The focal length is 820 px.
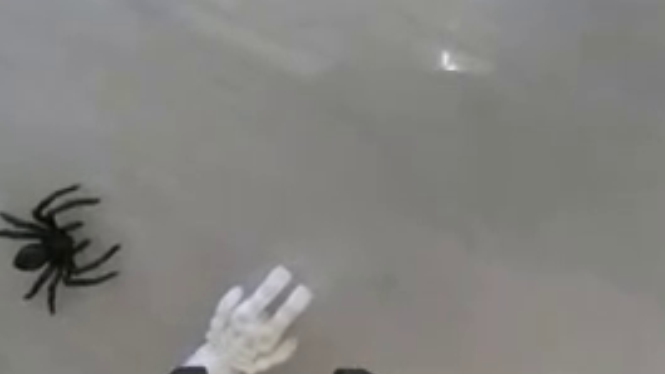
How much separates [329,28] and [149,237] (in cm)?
6.0

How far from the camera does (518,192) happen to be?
0.519 ft

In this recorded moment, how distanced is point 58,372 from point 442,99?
11.4 cm

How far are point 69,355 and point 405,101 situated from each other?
0.102 m

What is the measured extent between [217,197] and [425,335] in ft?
0.170

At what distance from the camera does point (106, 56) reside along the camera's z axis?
0.174 metres

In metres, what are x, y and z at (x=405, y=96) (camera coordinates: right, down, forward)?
(0.013, -0.017, 0.160)

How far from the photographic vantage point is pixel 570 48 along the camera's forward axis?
0.151 m

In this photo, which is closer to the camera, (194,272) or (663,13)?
(663,13)

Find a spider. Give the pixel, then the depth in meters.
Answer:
(58,244), 0.186 meters

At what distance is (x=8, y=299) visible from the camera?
19.4 centimetres

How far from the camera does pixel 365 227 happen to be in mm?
167

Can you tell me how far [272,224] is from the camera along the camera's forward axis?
172mm

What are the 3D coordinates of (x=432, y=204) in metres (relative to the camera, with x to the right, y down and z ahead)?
(0.019, 0.004, 0.163)

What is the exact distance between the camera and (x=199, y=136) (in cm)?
17.2

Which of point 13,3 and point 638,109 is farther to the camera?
point 13,3

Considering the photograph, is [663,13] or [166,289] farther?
[166,289]

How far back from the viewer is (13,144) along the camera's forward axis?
18.4 cm
